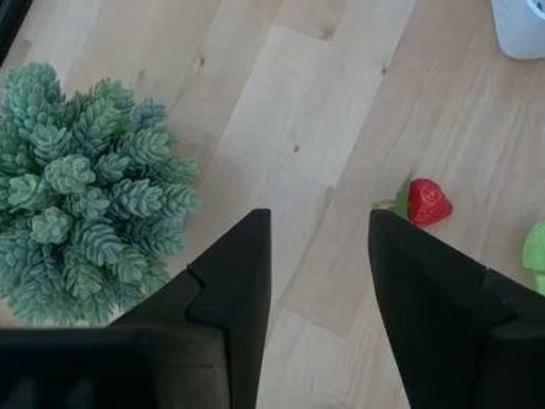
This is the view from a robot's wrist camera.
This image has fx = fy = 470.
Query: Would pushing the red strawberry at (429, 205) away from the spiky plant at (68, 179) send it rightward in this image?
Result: Yes.
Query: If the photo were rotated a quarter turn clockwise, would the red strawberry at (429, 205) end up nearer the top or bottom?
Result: Bottom.
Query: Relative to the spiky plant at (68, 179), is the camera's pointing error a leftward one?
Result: No.
